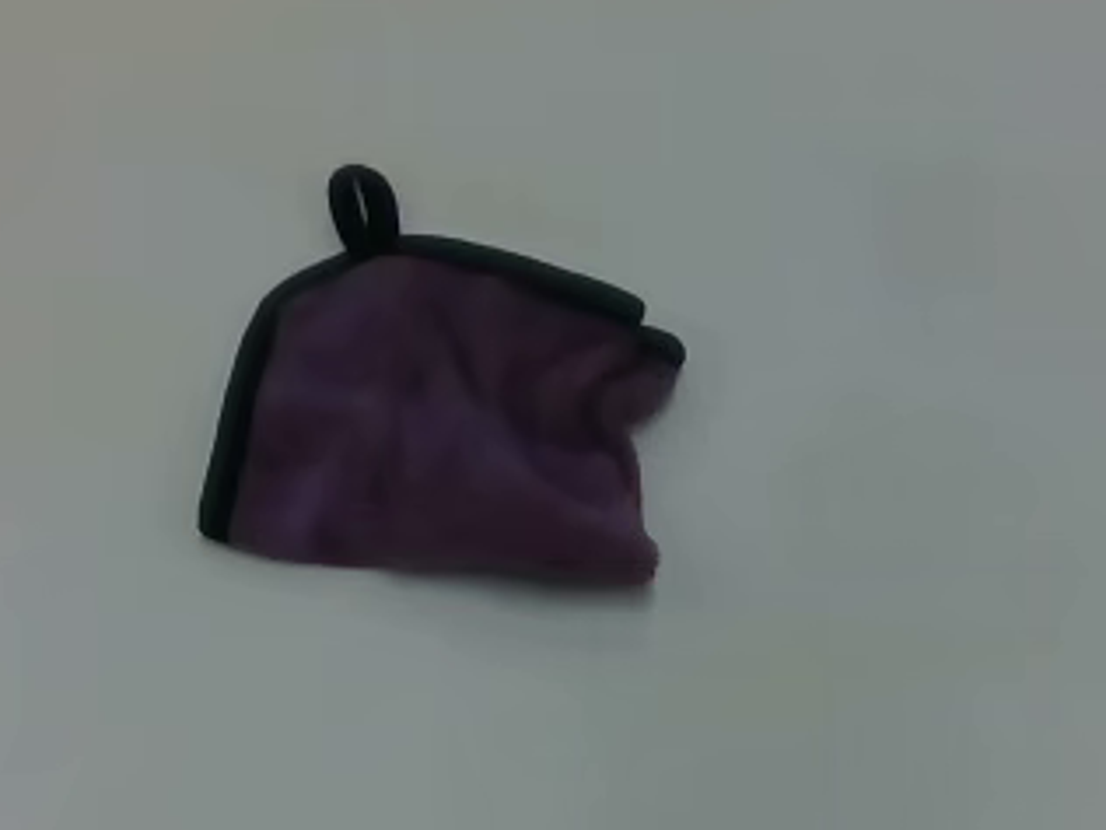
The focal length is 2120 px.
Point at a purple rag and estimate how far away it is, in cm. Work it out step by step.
Pixel: (442, 397)
Opposite edges: (243, 345), (627, 437)
Apparent span = √((627 - 243)² + (437 - 345)²) = 395 px
True span ≈ 10.7 cm
Distance = focal length × true span / apparent span = 2120 × 10.7 / 395 = 57.4 cm
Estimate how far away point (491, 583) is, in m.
0.559
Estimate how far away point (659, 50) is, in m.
0.669
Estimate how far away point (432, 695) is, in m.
0.540
